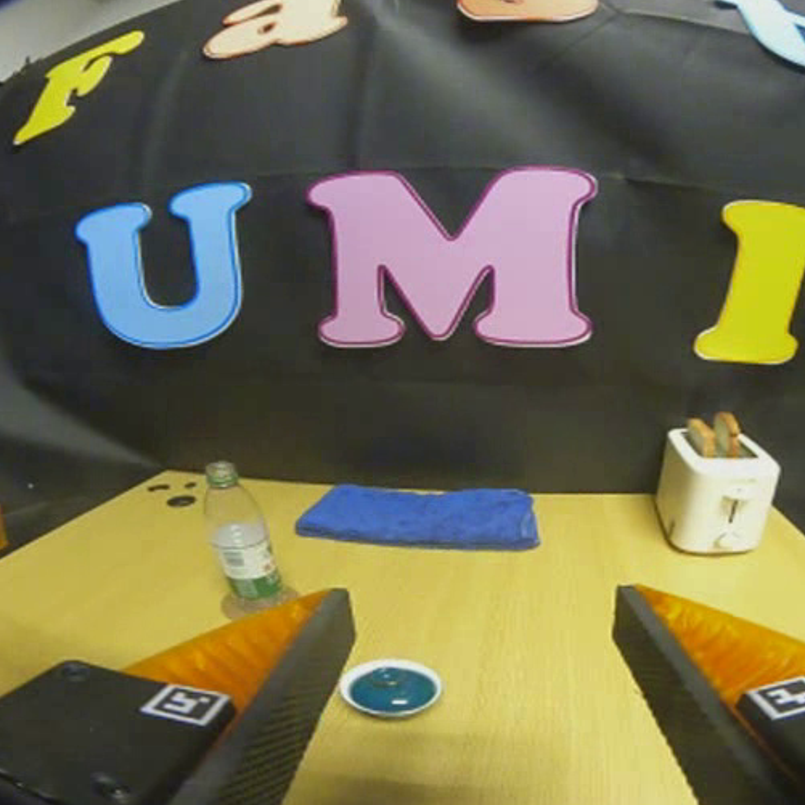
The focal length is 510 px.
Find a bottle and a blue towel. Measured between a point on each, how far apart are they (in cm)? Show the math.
Bottle: pixel (237, 524), depth ≈ 46.4 cm
Blue towel: pixel (479, 521), depth ≈ 74.4 cm
Difference in the image plane ≈ 25.0 cm
Depth difference = 74.4 - 46.4 = 28.0 cm
Total distance = √(difference in the image plane² + depth difference²) = √(25.0² + 28.0²) = 37.5 cm
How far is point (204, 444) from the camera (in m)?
0.821
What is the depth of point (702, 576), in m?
0.605
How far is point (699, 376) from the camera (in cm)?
73.6
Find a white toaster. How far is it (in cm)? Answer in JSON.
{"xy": [714, 497], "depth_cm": 59.8}
